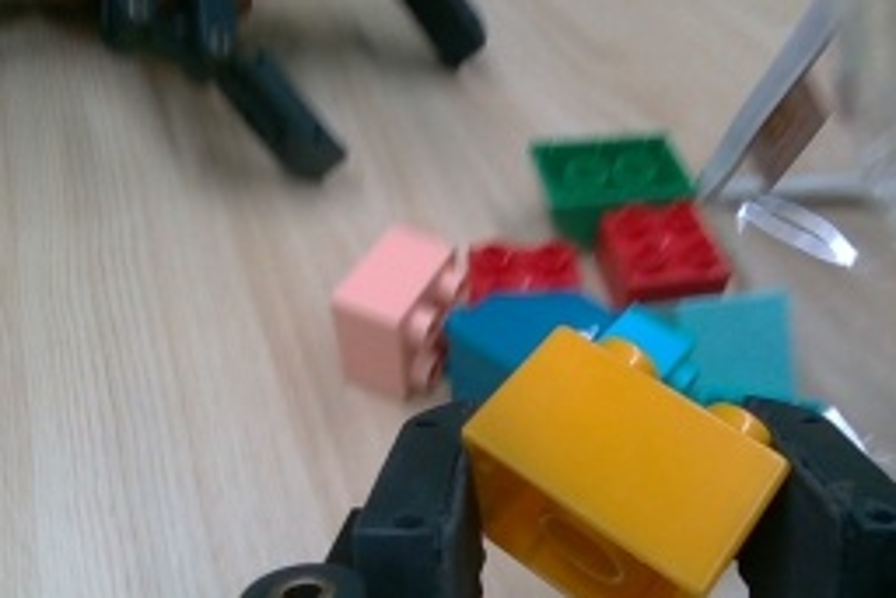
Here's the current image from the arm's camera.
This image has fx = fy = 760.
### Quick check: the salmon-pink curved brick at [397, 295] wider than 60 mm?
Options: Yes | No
No

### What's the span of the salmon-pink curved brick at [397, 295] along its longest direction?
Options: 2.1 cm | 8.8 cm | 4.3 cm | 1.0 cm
4.3 cm

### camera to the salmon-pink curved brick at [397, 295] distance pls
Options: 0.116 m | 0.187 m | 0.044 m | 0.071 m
0.187 m

